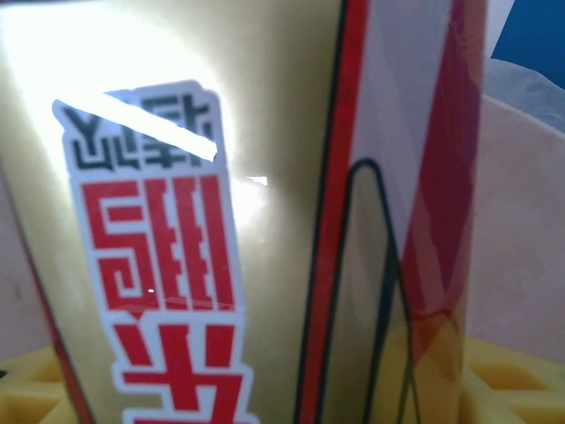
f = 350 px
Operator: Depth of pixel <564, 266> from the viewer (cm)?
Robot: 13.6 cm
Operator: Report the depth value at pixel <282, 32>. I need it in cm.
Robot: 4.2 cm
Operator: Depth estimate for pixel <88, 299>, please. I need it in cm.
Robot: 4.9 cm
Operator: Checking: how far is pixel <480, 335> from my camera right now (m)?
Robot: 0.190 m
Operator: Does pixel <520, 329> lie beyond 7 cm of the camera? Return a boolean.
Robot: true
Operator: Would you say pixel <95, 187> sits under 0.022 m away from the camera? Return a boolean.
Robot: false
